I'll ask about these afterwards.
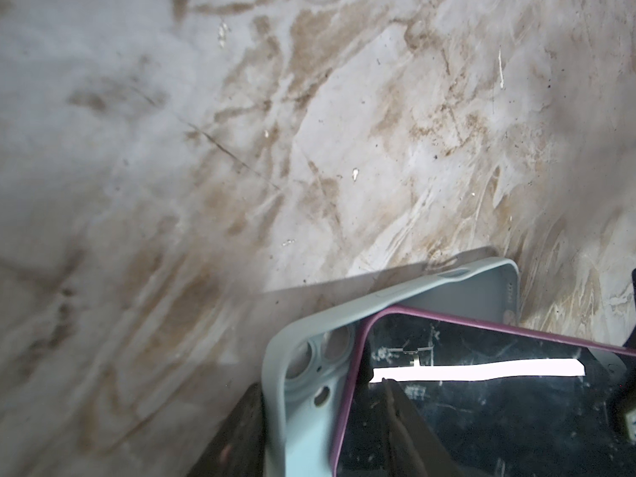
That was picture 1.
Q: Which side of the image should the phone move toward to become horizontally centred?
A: left
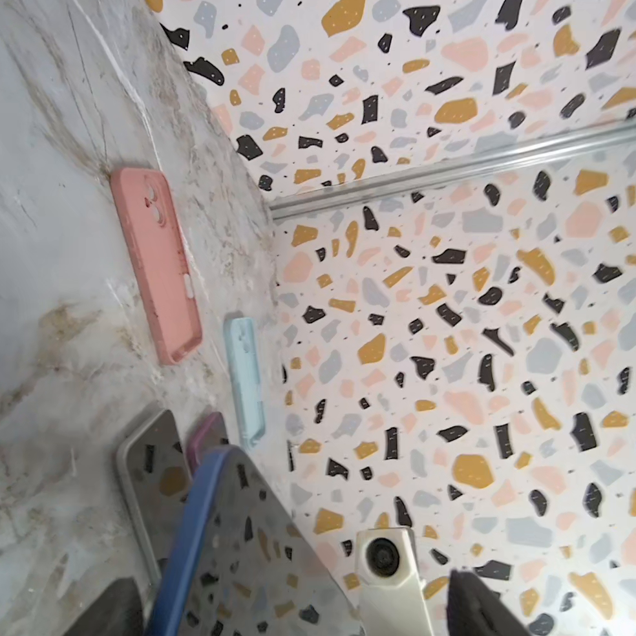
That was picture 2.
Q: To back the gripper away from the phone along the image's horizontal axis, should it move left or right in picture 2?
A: right
